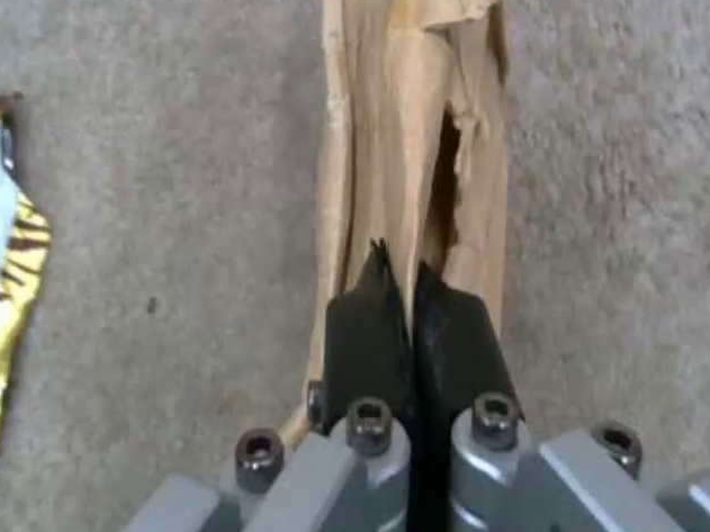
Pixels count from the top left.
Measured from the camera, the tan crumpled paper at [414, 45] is 0.13m away.
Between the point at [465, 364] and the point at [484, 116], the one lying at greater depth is the point at [484, 116].
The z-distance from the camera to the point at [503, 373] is 0.11m.
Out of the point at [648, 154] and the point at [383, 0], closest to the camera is the point at [383, 0].
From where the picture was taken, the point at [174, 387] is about 0.18m away.
